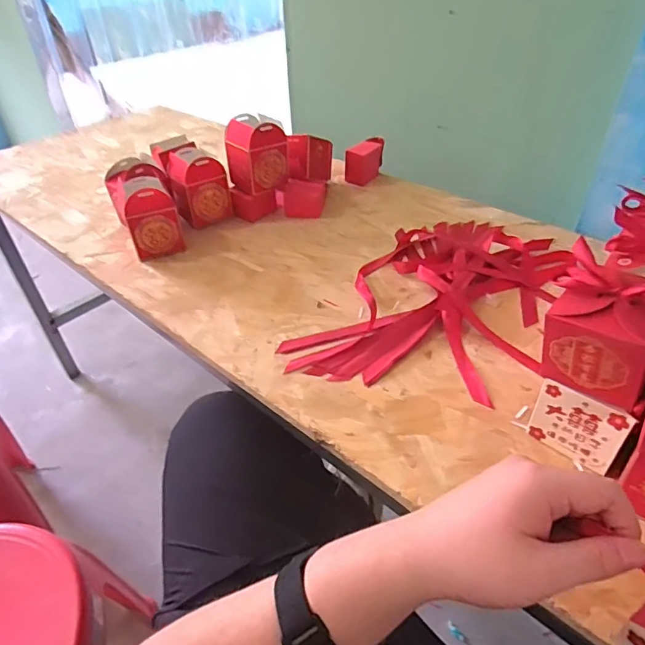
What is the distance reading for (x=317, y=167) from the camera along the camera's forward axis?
94.7 centimetres

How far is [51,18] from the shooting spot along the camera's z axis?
2.122 metres

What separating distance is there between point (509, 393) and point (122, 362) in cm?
138.8

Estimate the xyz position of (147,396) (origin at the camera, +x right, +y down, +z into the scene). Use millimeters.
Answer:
(-494, 208, 1384)

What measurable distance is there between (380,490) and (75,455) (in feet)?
3.635

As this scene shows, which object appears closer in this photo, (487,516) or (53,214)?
(487,516)

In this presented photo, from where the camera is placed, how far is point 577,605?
1.282 ft

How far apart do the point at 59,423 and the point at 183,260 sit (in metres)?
0.924

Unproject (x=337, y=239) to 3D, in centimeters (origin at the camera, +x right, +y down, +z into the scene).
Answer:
(2.6, -14.2, 83.7)

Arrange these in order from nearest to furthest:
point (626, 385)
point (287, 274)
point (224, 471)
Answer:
point (626, 385)
point (224, 471)
point (287, 274)

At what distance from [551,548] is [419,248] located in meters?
0.597

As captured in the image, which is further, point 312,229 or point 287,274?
point 312,229

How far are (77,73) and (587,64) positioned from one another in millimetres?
2303

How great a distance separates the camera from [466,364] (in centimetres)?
60.3

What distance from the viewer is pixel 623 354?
0.388m

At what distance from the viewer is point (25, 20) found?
6.898 feet

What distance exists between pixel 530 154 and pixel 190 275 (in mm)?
856

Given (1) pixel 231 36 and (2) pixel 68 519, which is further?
(1) pixel 231 36

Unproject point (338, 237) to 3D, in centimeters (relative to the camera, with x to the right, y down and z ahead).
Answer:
(2.7, -14.5, 84.2)

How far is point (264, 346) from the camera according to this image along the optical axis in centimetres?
63.9

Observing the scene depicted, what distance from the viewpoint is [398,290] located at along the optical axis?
2.362 ft

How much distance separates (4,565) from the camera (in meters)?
0.709

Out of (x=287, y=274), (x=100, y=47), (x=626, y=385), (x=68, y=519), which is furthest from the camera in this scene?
(x=100, y=47)
